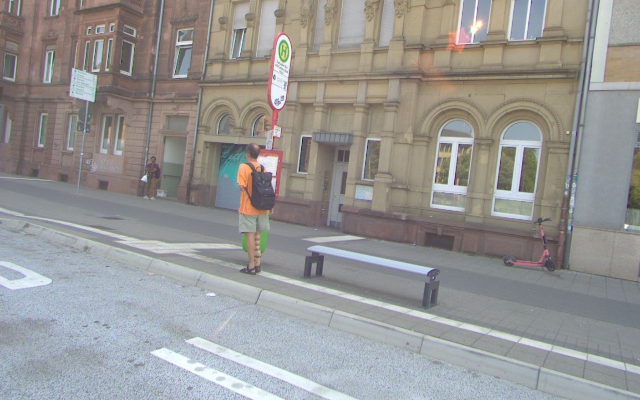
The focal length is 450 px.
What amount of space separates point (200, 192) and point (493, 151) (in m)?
11.2

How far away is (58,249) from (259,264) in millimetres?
3231

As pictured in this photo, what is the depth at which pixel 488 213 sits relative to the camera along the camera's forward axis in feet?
40.8

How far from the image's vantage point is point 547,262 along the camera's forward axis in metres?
10.6

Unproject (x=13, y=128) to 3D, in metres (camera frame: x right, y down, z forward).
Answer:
(-17.74, -3.99, 26.20)

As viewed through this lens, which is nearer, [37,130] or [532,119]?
[532,119]

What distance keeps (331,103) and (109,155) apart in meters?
12.1

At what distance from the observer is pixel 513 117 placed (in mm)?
12171

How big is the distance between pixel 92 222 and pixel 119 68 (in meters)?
11.8

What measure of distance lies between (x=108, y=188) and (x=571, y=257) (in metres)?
18.8

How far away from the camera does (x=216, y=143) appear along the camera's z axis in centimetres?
1835

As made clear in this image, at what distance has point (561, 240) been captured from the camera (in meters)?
11.0

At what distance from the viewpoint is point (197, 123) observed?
18.3 metres

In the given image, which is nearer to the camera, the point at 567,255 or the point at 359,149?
the point at 567,255

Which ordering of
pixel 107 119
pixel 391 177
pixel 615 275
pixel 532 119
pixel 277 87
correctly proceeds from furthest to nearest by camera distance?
pixel 107 119
pixel 391 177
pixel 532 119
pixel 615 275
pixel 277 87

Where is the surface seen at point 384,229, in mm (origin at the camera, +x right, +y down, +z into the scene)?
(1931, 829, 13303)

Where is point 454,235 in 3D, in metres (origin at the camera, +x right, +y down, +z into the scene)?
(3.79, 0.98, 12.62)

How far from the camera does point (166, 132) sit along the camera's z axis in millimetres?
19367

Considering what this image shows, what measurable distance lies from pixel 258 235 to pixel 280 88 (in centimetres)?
241

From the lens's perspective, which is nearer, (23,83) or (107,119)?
(107,119)

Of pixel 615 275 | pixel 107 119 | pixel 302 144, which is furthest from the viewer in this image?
pixel 107 119

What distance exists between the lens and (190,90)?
18647mm

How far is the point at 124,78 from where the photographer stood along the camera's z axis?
1981 centimetres
